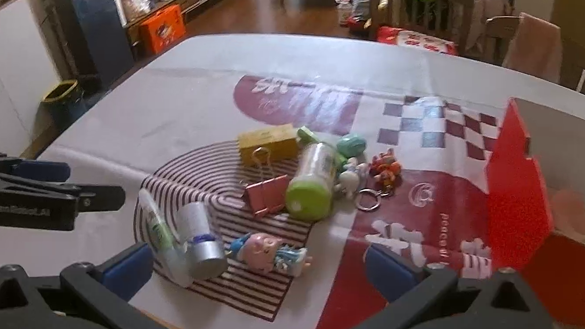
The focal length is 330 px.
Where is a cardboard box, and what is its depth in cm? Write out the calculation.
Location: (278, 138)
Endpoints: (239, 150), (296, 139)
Span in pixels = √((296 - 239)² + (150 - 139)²) = 58 px
Real span ≈ 6.8 cm
Depth = focal length · real span / span in pixels = 330 · 6.8 / 58 = 38.7 cm
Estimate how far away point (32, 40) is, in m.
1.55
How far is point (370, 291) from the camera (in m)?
0.26
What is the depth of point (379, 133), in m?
0.42
